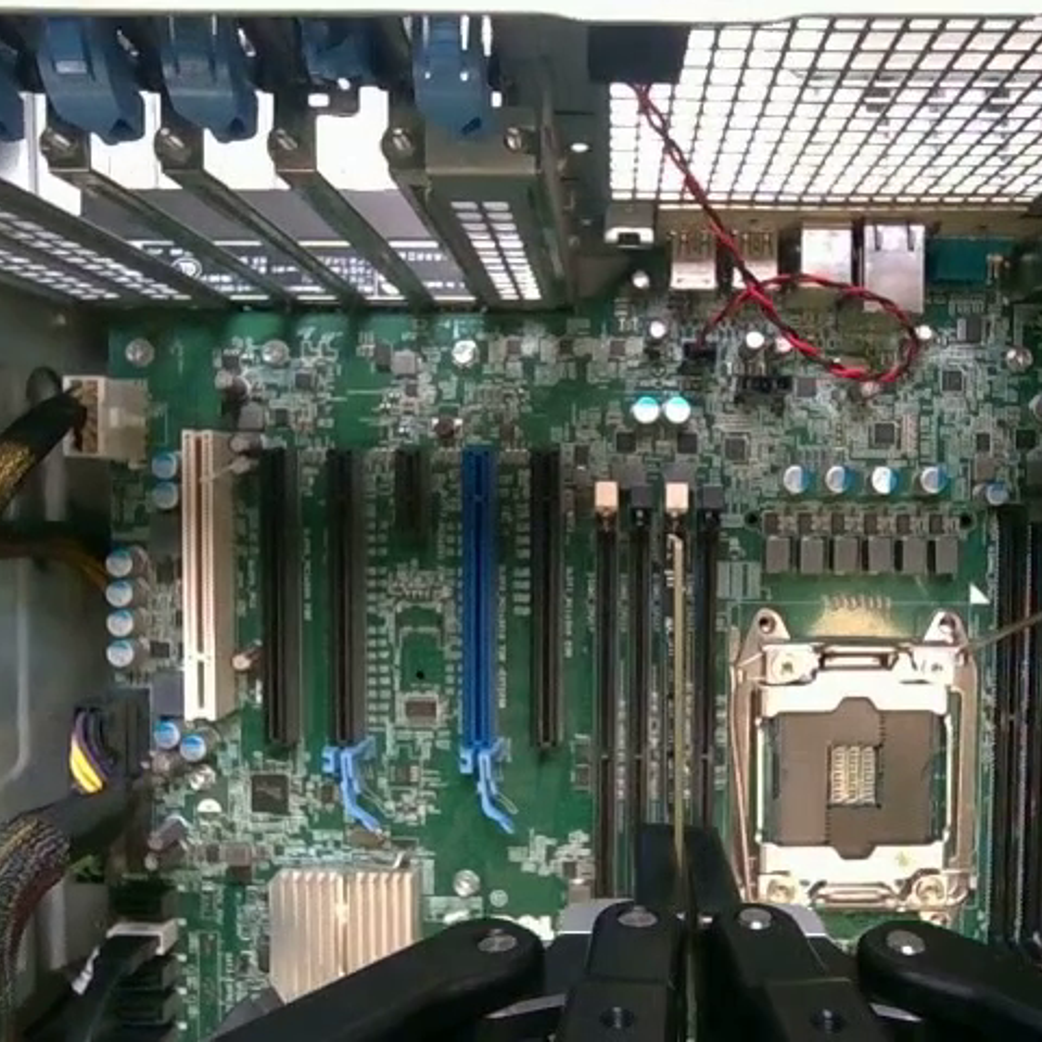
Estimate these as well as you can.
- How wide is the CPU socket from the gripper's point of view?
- I'd say 71mm.
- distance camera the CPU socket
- Close to 267mm.
